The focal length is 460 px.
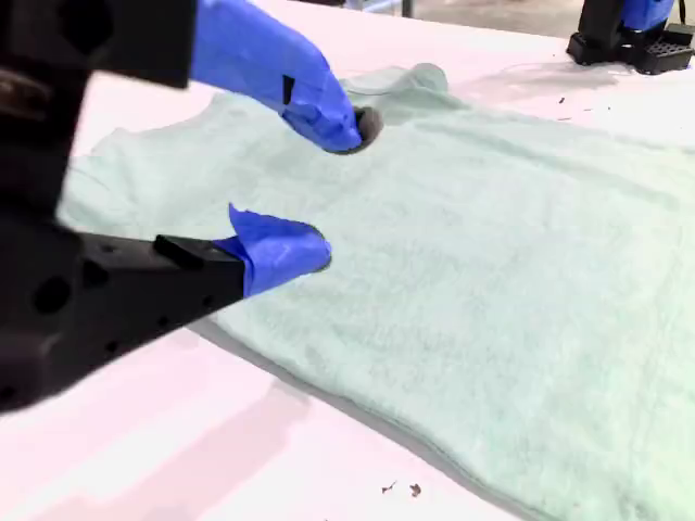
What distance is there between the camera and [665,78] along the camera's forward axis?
1.162 ft

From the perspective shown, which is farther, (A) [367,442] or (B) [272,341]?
(B) [272,341]

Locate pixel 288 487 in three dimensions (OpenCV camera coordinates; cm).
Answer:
(-1.9, 6.1, 11.0)

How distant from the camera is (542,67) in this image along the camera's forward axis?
0.388 metres

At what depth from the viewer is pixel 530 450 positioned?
116 millimetres

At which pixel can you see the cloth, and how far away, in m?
(489, 282), 0.167 m

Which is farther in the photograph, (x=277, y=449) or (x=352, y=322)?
(x=352, y=322)

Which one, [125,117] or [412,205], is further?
[125,117]

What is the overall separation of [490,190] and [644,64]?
0.240 m

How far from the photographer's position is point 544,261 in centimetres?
17.7

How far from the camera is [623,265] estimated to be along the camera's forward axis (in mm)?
175

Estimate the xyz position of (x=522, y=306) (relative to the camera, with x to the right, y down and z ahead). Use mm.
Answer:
(51, 20, 157)

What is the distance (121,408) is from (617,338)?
14.4 cm

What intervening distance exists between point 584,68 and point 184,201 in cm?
33.4

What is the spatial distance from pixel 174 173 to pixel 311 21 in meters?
0.393

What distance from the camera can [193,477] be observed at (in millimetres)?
113

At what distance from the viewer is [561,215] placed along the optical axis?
0.203m

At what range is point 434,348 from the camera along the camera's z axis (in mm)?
142
